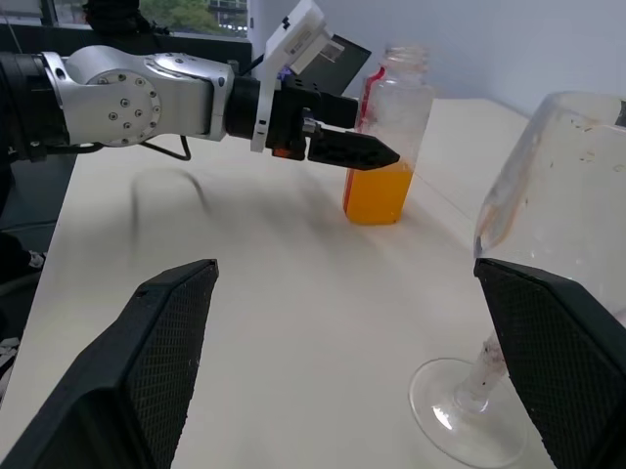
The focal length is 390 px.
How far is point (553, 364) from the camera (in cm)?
7.2
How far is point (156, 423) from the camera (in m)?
0.064
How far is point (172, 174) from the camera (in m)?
0.415
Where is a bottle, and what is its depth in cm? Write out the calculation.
Position in the image: (396, 100)
Opposite edges: (367, 223), (409, 46)
Size in the image = √((409 − 367)² + (223 − 46)²) = 182 px
Actual size ≈ 15.8 cm
Depth = focal length × actual size ÷ size in the image = 390 × 15.8 ÷ 182 = 33.9 cm
